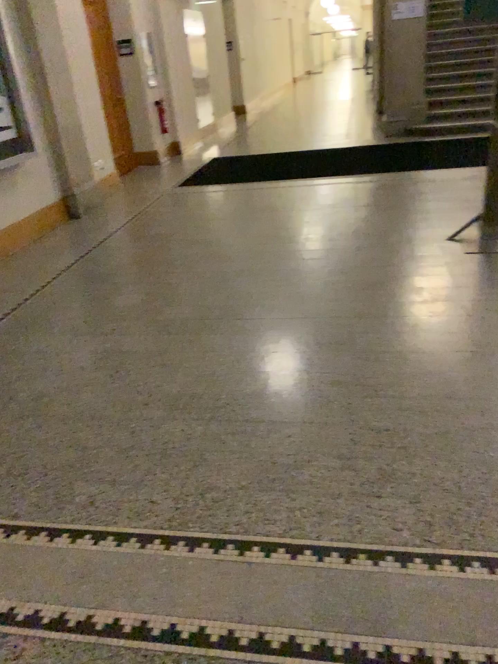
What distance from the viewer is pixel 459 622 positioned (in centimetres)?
143

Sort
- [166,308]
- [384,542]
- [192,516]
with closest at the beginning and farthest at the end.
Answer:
[384,542], [192,516], [166,308]

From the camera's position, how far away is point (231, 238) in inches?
183

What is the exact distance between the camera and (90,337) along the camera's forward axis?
10.4ft

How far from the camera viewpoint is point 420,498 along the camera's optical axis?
183cm

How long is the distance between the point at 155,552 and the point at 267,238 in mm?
3199

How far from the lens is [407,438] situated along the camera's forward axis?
2.11 metres

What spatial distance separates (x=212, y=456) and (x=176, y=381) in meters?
0.61

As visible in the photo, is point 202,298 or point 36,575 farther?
point 202,298

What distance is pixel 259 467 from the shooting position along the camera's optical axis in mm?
2049

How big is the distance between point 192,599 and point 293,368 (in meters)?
1.29

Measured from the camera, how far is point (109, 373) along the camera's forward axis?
2783 millimetres

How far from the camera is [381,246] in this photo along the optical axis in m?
4.11

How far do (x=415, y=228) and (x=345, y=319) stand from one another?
1718mm

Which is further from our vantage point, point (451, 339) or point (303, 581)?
point (451, 339)

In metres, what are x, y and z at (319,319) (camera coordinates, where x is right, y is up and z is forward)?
(0.40, 0.03, 3.12)

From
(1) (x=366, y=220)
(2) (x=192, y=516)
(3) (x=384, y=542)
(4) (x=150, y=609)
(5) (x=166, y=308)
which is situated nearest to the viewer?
(4) (x=150, y=609)

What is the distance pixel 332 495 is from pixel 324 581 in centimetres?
34

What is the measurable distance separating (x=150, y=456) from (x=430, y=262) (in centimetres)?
247

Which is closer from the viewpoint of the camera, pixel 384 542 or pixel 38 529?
pixel 384 542

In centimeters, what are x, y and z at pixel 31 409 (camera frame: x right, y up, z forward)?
(-101, -39, 255)

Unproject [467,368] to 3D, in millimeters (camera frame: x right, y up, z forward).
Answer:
(1006, -200, 2521)

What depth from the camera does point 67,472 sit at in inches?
83.6
